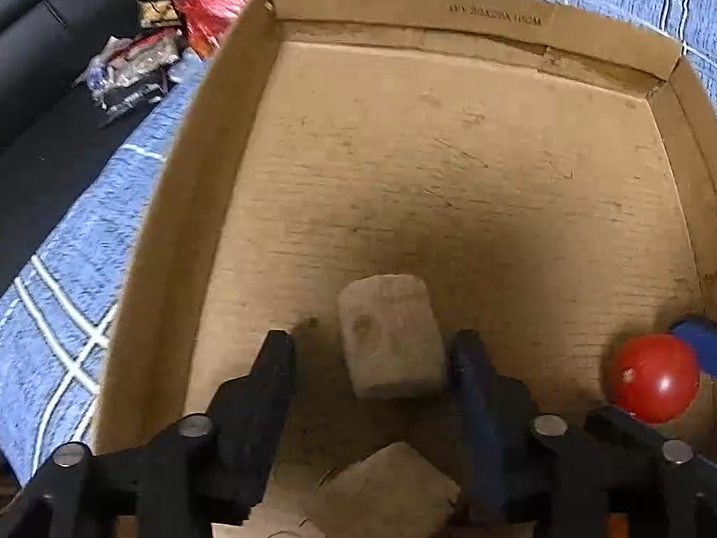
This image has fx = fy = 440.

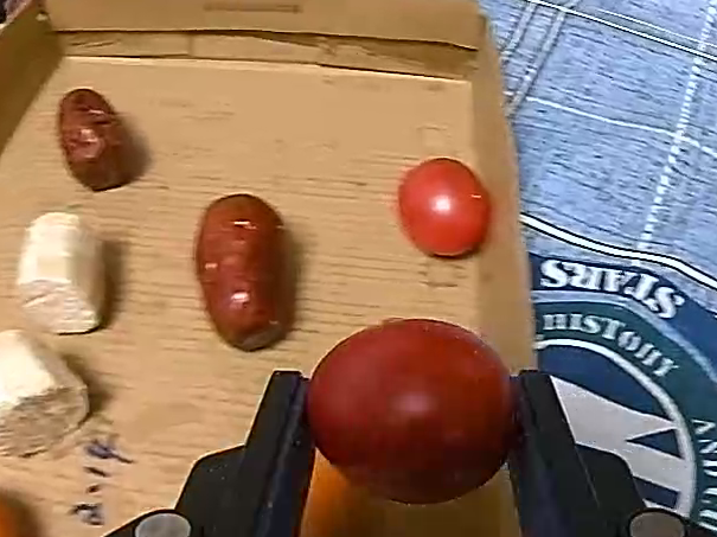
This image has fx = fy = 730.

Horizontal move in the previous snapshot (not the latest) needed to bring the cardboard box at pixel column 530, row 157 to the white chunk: left.
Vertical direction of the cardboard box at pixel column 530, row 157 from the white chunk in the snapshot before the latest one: up
